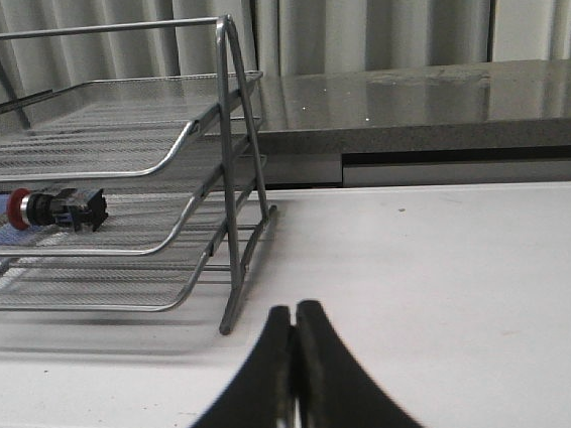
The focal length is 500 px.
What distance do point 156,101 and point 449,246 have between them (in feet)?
1.402

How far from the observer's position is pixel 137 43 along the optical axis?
127.7 centimetres

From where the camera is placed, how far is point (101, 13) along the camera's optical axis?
48.69 inches

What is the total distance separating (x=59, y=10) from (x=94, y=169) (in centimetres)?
102.9

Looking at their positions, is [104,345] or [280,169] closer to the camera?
[104,345]

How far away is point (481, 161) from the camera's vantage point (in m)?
0.721

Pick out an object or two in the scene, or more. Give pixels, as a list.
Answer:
- rack [123, 219]

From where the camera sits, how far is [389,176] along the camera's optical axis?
0.740 m

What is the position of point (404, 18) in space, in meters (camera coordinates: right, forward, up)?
(0.279, 1.165, 0.460)

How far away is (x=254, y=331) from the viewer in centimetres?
45.0

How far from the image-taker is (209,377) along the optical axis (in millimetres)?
402

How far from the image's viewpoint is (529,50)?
1.116 m

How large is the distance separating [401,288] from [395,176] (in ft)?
0.922

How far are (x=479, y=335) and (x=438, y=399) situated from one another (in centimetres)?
8.4

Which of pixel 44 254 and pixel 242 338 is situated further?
pixel 242 338

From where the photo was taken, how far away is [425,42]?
1.138 meters

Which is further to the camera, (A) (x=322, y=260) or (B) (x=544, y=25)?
(B) (x=544, y=25)

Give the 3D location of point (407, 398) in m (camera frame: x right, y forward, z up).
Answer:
(0.088, 0.363, -0.134)
